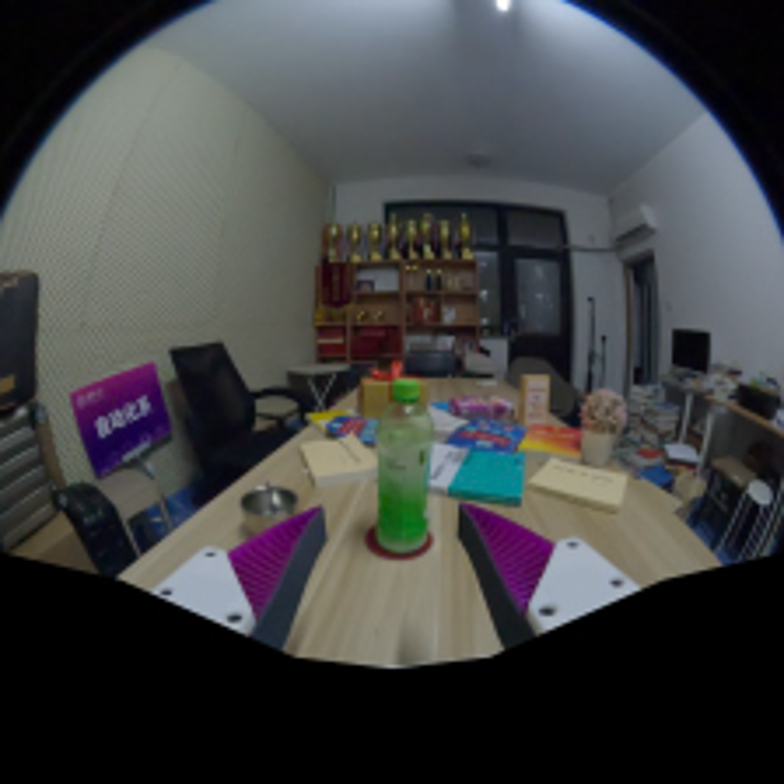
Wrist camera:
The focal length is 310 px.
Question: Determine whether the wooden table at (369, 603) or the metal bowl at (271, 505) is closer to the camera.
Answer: the wooden table

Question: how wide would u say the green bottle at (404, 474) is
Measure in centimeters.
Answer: 5.1cm

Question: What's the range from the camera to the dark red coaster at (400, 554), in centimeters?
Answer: 33.5cm

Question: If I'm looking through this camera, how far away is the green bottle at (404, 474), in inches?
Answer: 12.1in

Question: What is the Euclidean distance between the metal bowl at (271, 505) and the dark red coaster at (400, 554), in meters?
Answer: 0.173m

